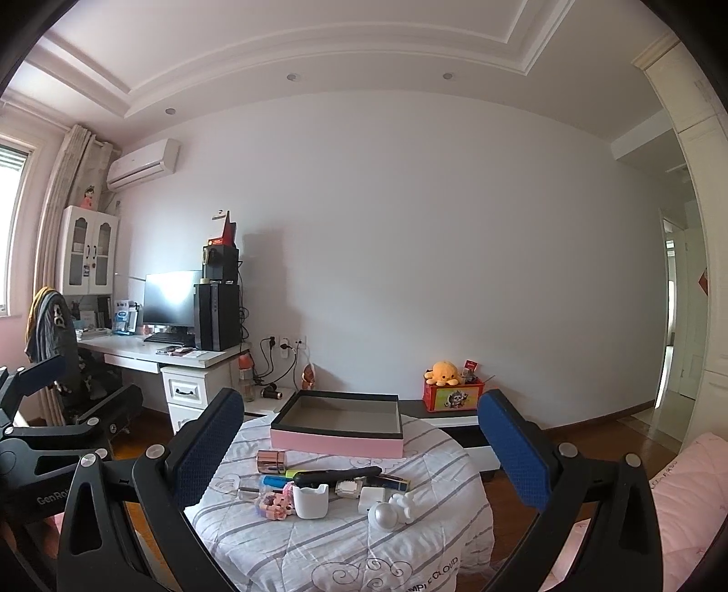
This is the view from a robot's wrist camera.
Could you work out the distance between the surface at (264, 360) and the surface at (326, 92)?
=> 1.99 m
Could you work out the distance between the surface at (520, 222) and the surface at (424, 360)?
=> 1.13 m
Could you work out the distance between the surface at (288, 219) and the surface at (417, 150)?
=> 0.97 m
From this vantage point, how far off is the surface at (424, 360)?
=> 1.66 m
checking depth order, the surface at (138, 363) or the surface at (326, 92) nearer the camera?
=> the surface at (138, 363)
